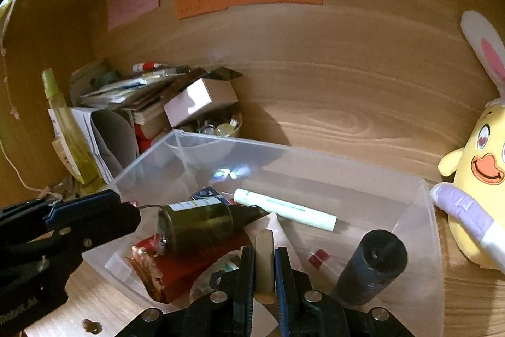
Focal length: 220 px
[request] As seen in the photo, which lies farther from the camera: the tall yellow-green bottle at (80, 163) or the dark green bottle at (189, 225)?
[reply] Between the tall yellow-green bottle at (80, 163) and the dark green bottle at (189, 225), the greater distance from the camera belongs to the tall yellow-green bottle.
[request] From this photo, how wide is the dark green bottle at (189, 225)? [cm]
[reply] From the image, the width of the dark green bottle at (189, 225) is estimated at 4 cm.
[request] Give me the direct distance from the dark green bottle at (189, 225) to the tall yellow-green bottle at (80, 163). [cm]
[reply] The dark green bottle at (189, 225) and the tall yellow-green bottle at (80, 163) are 26 cm apart.
